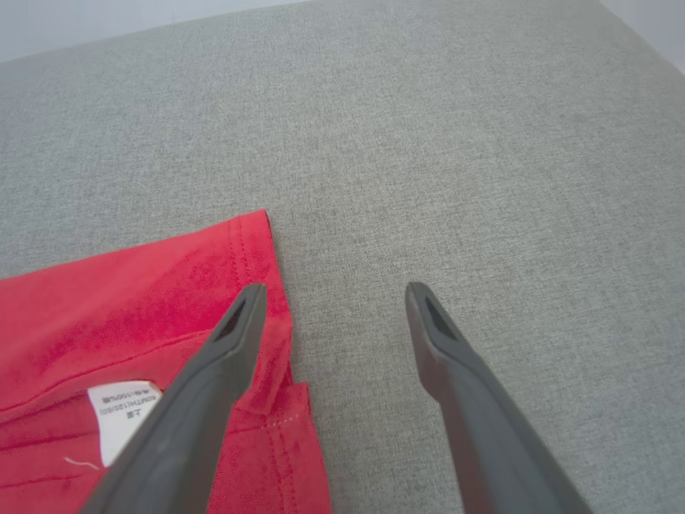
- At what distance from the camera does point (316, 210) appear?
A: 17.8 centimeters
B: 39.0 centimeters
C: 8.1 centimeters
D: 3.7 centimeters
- A
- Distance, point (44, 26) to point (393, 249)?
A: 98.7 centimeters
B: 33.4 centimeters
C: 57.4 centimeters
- C
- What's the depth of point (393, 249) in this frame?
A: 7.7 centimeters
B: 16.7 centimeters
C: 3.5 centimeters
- B
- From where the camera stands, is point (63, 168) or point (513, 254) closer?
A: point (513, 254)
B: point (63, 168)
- A
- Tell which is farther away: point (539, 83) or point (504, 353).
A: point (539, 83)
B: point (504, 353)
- A
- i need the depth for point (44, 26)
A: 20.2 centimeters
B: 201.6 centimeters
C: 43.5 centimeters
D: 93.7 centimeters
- C
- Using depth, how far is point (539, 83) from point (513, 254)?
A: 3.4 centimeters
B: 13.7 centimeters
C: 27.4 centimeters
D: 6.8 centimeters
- B
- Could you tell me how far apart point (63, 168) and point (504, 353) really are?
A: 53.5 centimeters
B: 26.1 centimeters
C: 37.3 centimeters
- B
